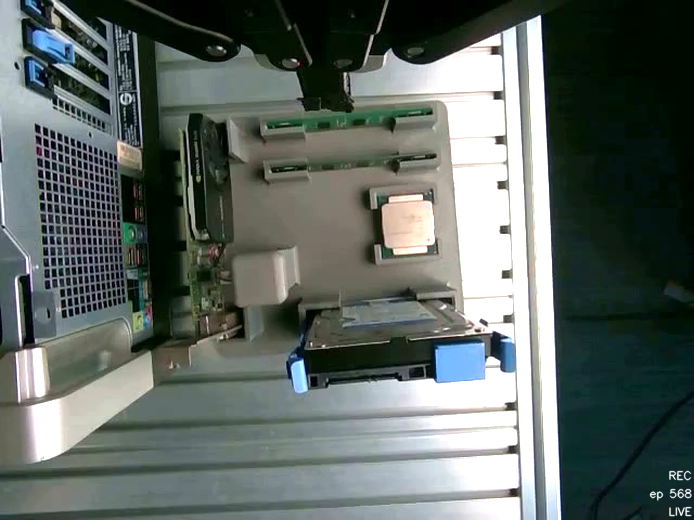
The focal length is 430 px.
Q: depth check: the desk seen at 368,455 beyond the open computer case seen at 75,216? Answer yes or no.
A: yes
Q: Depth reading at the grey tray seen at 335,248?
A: It's about 37.1 cm away.
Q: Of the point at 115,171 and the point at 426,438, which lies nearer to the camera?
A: I'd say the point at 115,171.
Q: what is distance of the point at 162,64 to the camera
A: About 36.7 cm from the camera.
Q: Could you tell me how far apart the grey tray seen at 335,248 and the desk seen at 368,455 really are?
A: Roughly 19.1 cm in a straight line.
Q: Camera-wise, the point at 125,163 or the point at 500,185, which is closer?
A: Should be the point at 125,163.
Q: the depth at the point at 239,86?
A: That's 37.0 cm.
